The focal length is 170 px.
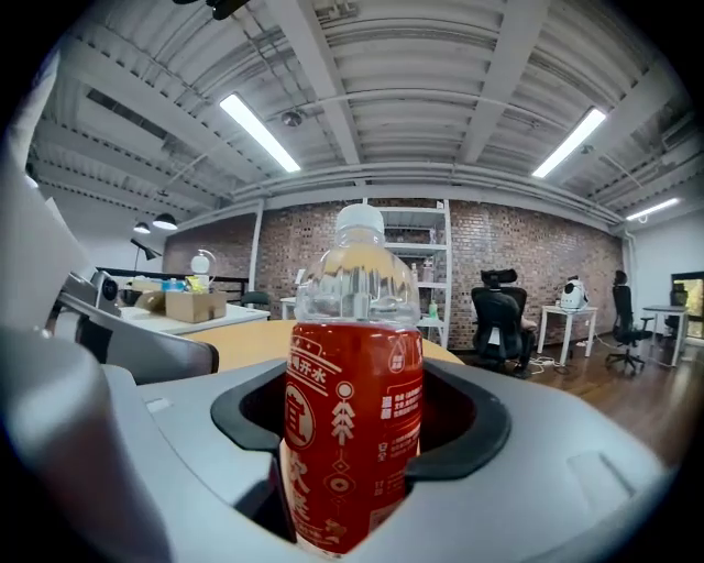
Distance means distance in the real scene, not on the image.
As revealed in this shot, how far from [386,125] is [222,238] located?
158.82 inches

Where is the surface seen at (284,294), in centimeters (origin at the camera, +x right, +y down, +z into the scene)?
(-120.4, 27.6, 281.6)

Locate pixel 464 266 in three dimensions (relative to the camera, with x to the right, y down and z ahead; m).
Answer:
(1.629, -0.173, 2.149)

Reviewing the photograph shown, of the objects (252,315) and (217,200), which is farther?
(217,200)

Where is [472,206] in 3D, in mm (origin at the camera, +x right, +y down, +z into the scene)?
(1883, -1139, 2163)

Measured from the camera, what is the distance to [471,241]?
7.034ft

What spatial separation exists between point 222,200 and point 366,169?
3.836m

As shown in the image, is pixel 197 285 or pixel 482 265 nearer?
pixel 197 285

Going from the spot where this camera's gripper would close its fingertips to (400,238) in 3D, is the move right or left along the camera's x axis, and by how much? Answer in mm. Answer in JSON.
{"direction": "right", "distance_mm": 653}

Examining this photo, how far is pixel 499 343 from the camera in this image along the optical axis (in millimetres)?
1135

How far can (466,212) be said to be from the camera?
2.180 m

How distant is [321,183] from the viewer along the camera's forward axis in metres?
2.452

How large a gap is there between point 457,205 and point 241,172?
11.807 feet

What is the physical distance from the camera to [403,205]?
2.437 m

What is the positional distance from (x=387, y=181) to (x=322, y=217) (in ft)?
4.064

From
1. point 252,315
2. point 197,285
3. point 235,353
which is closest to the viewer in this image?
point 235,353

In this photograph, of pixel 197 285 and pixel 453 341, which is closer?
pixel 197 285

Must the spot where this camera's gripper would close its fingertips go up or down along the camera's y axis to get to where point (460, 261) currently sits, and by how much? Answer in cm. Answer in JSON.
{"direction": "up", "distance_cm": 30.7}

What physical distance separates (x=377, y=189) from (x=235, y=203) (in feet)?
10.432

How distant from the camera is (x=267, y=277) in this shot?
292.8 cm

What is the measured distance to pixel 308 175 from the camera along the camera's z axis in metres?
2.266

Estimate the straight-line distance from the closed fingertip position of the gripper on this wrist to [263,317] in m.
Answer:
1.107

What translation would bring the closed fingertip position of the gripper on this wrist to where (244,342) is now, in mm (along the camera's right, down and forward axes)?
(-410, 195, 450)

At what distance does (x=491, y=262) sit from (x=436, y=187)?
1429 mm

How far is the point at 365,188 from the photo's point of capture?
256.6cm

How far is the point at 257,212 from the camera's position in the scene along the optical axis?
2902 mm

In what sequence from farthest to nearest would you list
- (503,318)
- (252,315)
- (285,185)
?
(285,185), (503,318), (252,315)
